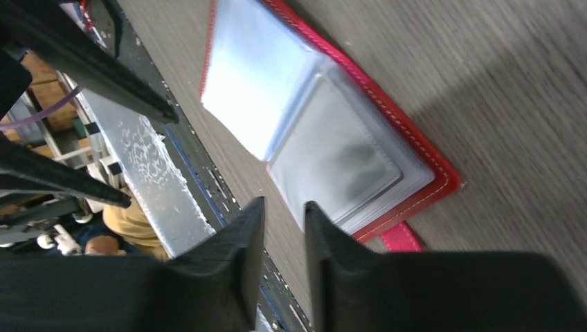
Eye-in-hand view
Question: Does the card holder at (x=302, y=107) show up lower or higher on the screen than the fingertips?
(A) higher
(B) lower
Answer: A

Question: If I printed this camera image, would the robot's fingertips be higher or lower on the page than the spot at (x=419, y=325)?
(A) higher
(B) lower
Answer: A

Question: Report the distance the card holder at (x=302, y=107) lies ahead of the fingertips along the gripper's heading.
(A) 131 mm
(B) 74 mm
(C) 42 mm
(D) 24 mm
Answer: C

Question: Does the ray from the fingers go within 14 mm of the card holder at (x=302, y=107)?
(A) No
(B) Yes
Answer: A

